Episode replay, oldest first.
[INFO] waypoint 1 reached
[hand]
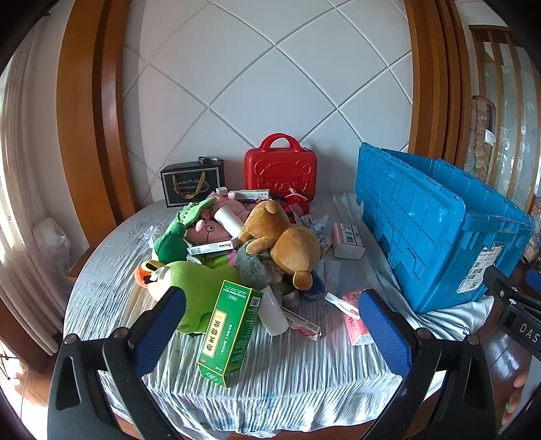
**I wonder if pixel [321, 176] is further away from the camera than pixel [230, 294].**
yes

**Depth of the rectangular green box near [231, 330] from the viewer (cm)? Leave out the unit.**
28.7

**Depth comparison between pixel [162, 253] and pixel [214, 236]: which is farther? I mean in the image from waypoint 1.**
pixel [214, 236]

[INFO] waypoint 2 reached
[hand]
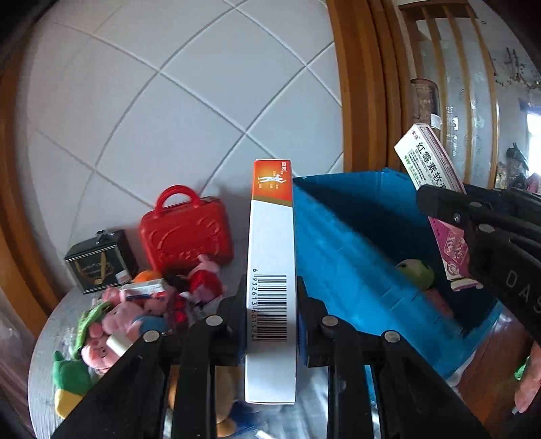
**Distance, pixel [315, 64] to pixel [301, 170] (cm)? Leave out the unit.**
51.3

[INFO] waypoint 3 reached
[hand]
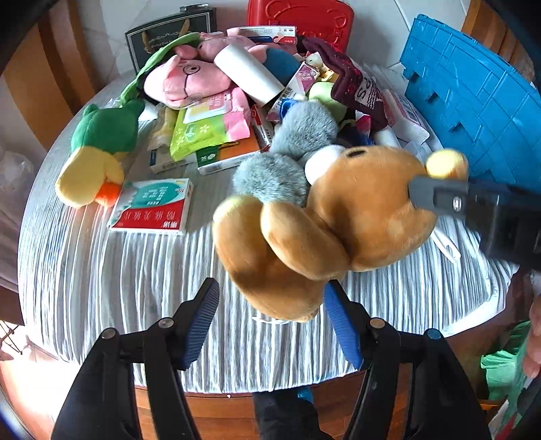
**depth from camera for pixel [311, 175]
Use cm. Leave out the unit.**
17.6

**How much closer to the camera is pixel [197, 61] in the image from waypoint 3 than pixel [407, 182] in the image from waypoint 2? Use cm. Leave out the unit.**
31.7

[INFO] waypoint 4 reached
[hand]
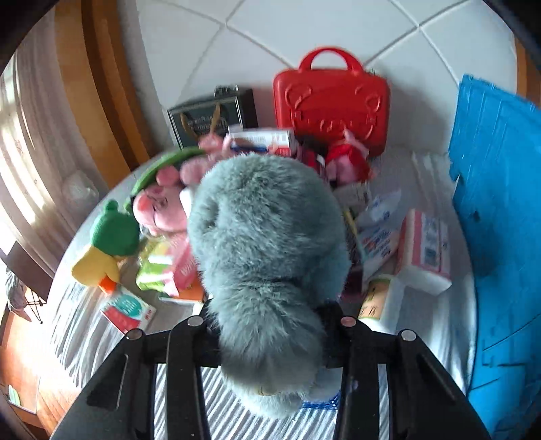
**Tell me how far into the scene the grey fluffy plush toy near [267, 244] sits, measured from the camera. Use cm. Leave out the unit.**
7.9

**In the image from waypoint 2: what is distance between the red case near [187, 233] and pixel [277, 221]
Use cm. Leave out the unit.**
55.7

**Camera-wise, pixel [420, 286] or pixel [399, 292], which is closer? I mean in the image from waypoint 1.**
pixel [420, 286]

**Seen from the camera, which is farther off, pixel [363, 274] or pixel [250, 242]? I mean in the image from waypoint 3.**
pixel [363, 274]

